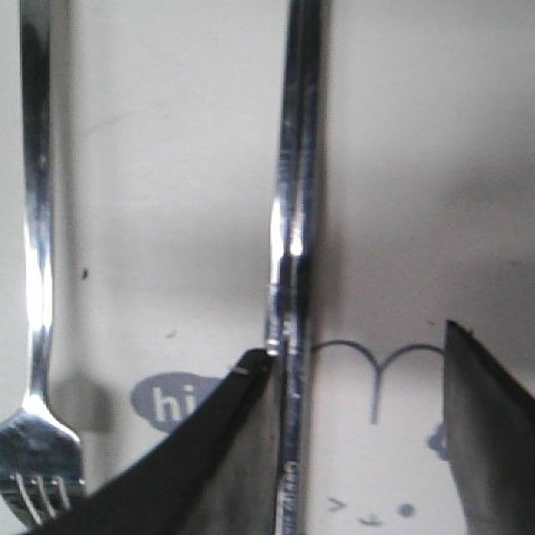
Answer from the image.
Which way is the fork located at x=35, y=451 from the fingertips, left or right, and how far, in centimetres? left by 8.2 centimetres
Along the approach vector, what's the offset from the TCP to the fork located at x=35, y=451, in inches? 0.9 inches
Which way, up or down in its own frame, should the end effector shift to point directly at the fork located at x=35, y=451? down
